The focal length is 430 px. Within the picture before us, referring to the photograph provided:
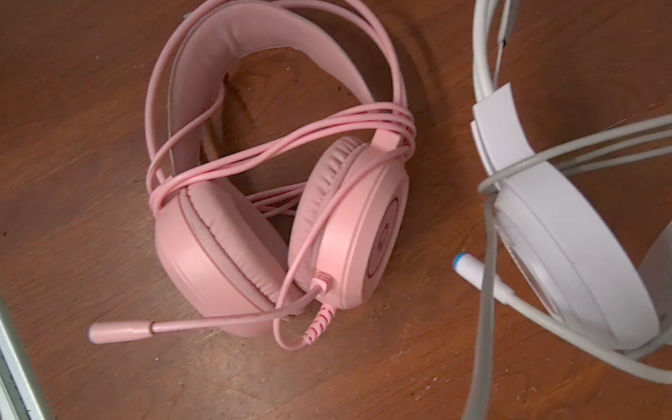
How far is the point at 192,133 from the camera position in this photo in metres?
0.322

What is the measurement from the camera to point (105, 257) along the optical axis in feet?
1.193

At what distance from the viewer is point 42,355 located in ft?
1.189

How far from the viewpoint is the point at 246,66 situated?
36.3 cm

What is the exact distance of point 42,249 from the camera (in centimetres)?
37.2

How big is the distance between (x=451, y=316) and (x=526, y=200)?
0.529 ft

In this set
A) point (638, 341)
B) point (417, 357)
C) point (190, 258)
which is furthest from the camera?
point (417, 357)

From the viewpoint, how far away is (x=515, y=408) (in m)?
0.299

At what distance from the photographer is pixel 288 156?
34.9cm

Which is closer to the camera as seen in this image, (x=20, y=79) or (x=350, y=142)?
(x=350, y=142)

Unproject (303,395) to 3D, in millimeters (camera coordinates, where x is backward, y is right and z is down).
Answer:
(-327, -23, 133)

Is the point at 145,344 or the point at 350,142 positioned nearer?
the point at 350,142

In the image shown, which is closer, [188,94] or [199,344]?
[188,94]

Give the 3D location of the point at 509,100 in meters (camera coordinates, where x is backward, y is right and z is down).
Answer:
(-0.194, 0.082, -0.048)

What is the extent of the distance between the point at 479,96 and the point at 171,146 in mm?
201

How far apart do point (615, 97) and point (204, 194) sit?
0.308 m

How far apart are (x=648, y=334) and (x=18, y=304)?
1.398ft

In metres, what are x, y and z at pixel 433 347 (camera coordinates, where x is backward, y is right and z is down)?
(-0.315, 0.075, 0.099)

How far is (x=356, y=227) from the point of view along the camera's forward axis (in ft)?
0.764

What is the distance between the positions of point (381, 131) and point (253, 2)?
0.120 m

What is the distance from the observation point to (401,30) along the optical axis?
347mm

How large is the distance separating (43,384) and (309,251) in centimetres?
25.7

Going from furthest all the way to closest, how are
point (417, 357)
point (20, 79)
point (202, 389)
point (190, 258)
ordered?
point (20, 79), point (202, 389), point (417, 357), point (190, 258)
